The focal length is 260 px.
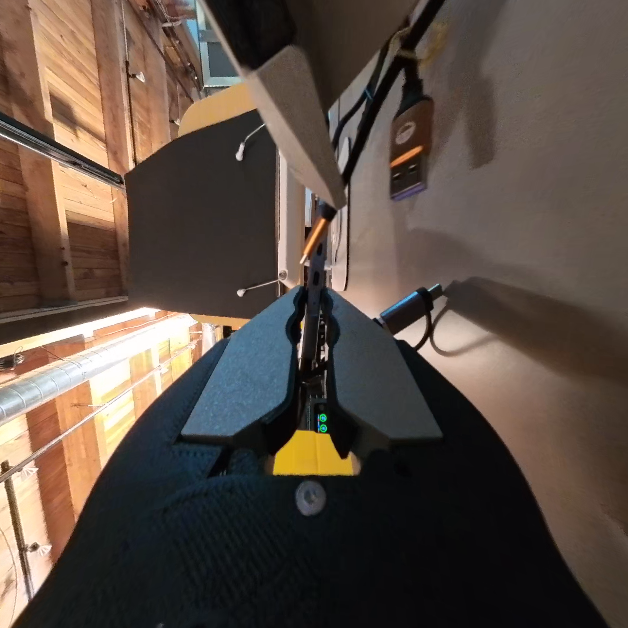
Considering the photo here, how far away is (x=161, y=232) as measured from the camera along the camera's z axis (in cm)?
49.4

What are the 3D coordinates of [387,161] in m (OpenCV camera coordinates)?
(0.060, -0.126, 0.217)

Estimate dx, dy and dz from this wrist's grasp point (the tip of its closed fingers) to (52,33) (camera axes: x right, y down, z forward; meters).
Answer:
(-2.804, -2.993, 2.677)

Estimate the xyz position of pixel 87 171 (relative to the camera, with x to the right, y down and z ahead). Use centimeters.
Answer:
(-236.5, -149.3, 275.5)

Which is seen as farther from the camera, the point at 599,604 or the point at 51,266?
the point at 51,266

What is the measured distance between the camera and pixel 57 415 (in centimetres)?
286.6

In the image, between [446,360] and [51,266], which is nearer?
[446,360]

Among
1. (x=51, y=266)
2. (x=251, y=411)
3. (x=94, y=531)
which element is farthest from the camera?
(x=51, y=266)

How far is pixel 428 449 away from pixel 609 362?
0.047 metres

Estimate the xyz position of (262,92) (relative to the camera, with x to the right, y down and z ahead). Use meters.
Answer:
(-0.014, -0.059, 0.070)

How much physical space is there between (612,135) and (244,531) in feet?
0.375

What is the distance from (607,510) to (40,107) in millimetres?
4000

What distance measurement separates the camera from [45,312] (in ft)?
7.729

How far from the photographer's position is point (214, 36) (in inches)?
28.75

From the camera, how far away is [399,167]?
0.141 metres

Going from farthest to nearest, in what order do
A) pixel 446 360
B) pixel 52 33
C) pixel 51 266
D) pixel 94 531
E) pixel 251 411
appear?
pixel 52 33 → pixel 51 266 → pixel 446 360 → pixel 251 411 → pixel 94 531

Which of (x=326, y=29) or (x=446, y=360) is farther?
(x=446, y=360)

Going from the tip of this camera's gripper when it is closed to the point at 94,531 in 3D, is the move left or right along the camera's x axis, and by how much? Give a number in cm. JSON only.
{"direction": "left", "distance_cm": 4.0}

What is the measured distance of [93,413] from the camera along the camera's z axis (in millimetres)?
2646

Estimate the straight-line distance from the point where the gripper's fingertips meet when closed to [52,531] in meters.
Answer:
4.493

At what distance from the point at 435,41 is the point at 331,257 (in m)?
0.384

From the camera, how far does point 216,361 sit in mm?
85

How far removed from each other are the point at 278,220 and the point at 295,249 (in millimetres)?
46

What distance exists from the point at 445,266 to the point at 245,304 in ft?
1.010

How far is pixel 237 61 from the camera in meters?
0.062

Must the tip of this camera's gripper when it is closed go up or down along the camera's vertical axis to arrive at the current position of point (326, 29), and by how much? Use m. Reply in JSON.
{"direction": "up", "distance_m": 0.062}

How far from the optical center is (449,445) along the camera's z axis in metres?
0.062
